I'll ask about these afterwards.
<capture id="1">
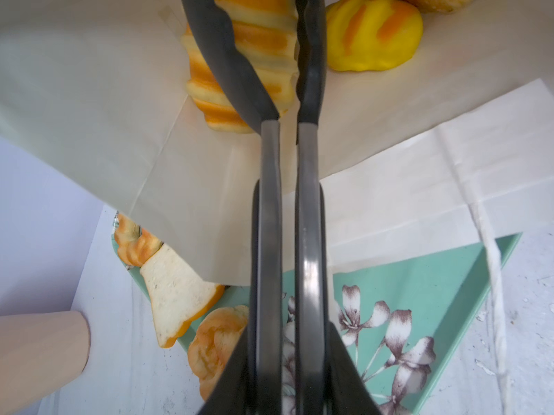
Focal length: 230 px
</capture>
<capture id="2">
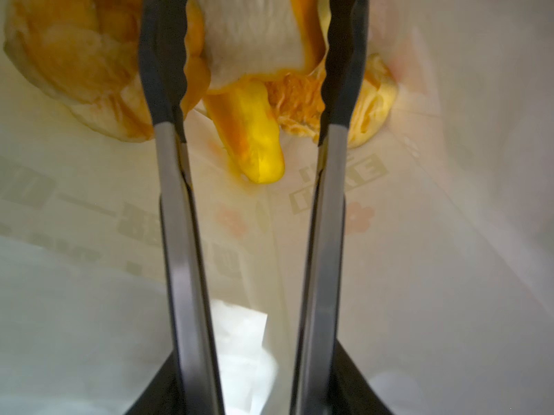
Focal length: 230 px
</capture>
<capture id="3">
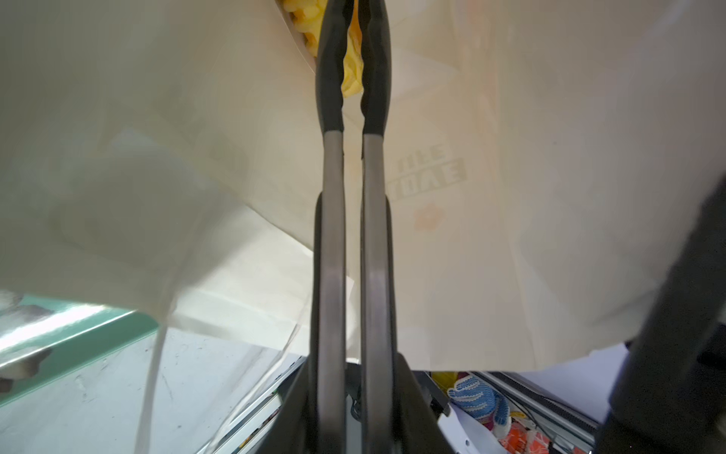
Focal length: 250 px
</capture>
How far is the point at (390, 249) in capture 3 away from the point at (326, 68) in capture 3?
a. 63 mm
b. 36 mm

a

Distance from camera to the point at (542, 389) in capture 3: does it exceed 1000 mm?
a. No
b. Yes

a

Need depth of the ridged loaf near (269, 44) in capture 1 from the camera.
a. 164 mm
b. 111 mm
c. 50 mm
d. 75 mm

b

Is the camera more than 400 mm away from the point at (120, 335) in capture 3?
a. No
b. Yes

a

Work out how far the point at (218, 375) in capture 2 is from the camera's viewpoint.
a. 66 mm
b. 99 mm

a

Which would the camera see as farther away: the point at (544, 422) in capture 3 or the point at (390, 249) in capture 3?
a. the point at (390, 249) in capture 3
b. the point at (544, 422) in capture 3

b

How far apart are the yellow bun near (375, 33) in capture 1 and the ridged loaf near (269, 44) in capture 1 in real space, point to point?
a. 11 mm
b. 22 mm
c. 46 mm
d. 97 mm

d

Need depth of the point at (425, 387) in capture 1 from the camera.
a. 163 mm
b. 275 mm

a

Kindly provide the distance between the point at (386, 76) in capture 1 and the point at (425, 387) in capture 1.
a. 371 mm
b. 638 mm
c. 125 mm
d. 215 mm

d

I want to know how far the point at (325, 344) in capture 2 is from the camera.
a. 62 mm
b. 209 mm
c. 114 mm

a

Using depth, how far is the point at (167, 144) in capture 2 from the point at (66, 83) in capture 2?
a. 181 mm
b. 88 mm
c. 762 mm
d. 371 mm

b

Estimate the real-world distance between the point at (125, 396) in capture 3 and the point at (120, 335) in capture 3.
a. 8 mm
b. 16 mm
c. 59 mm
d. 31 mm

c

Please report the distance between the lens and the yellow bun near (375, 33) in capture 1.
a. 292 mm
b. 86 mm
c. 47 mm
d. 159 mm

d

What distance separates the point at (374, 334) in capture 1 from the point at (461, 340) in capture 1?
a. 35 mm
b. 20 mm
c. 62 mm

c

